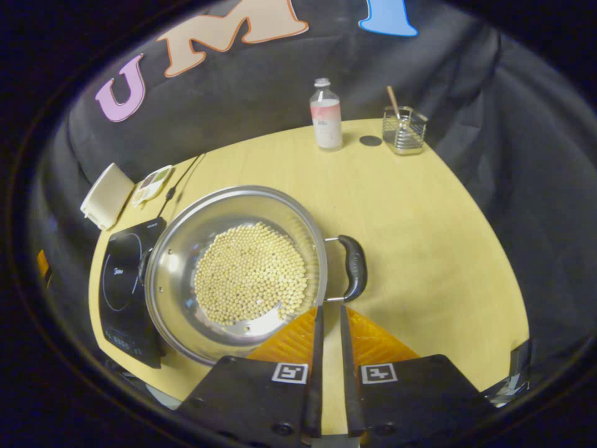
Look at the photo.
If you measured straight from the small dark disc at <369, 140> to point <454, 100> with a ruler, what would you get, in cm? about 37 cm
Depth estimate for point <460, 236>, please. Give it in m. about 0.24 m
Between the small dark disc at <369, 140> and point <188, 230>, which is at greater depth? the small dark disc at <369, 140>
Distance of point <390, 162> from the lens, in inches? about 15 in
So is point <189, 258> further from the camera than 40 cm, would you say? no
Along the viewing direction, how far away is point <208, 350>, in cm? about 18 cm
